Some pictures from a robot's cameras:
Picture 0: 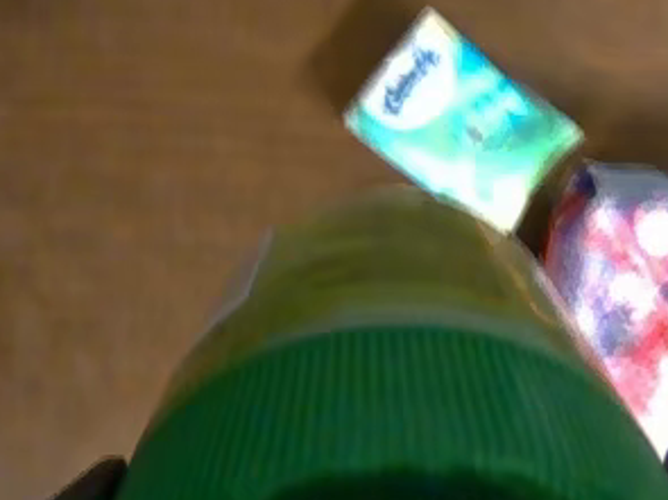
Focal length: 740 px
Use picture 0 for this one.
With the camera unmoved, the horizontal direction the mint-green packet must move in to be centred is left.
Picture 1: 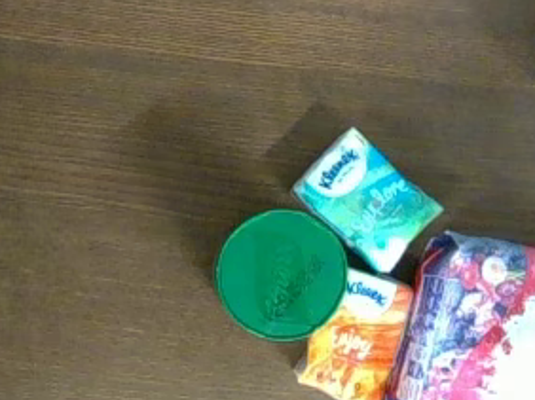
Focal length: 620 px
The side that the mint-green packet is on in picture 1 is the right.
